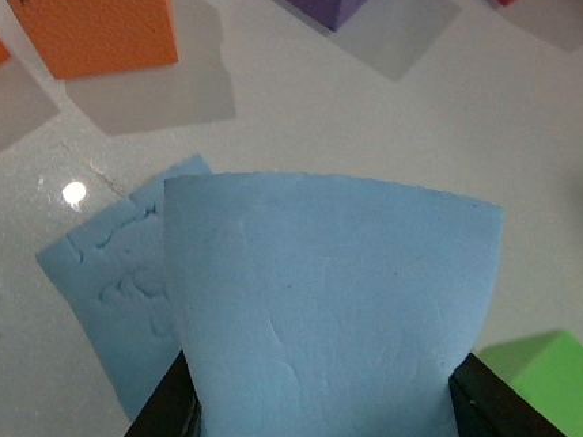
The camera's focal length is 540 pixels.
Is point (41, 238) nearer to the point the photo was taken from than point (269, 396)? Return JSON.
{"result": false}
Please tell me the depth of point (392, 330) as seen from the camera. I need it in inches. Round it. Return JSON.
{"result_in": 3}
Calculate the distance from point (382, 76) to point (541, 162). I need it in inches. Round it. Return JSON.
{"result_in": 3}
